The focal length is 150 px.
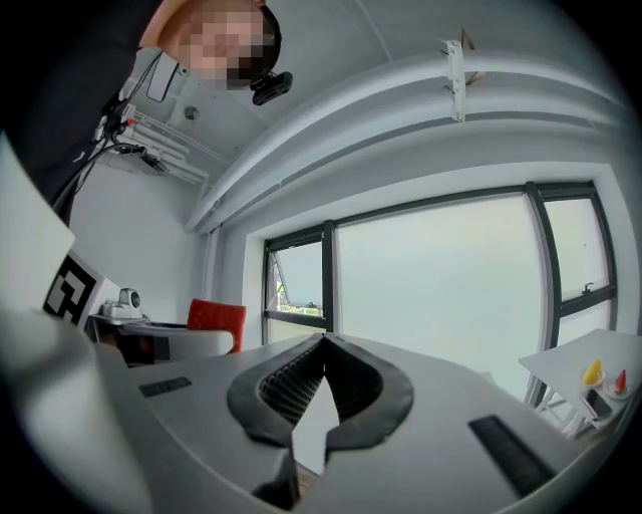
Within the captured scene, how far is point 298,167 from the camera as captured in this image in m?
0.925

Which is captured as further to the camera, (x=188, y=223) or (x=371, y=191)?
(x=188, y=223)

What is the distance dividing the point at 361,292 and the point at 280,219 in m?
0.944

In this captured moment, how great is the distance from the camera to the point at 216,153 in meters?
1.894

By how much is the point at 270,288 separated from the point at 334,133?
5.429 ft

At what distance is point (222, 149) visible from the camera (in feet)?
6.065

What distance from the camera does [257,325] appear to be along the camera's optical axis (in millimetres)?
1591

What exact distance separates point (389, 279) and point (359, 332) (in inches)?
19.38

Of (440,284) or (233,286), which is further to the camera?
(233,286)

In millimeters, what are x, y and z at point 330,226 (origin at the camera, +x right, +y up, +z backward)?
(70, 265, -1330)

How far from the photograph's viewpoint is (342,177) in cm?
100.7

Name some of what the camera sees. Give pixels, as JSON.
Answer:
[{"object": "wide window", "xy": [441, 292]}]

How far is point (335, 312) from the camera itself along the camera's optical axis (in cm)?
120.0

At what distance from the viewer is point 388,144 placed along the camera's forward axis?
0.775 m

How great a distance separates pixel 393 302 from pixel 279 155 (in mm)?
1329

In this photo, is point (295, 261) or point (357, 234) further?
point (295, 261)

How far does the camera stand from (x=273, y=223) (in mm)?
1373

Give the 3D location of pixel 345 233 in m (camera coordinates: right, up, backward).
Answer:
(0.204, 0.203, -1.334)
